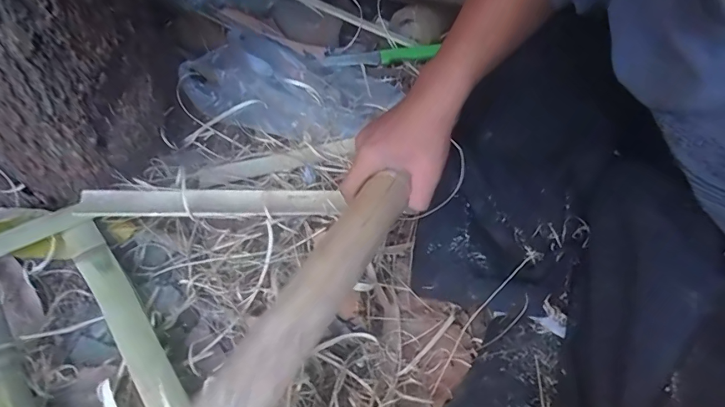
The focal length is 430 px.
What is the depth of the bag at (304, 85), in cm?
58.5
